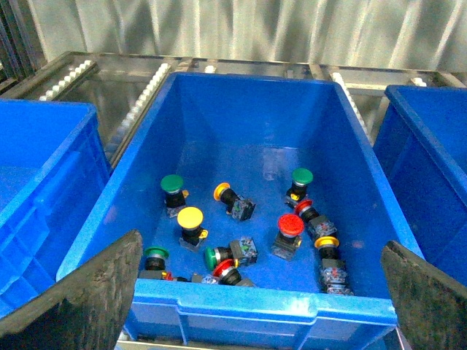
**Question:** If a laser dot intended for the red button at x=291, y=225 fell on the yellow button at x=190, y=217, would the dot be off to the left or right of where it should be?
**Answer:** Left

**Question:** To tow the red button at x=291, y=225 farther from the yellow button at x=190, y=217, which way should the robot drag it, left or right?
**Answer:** Right

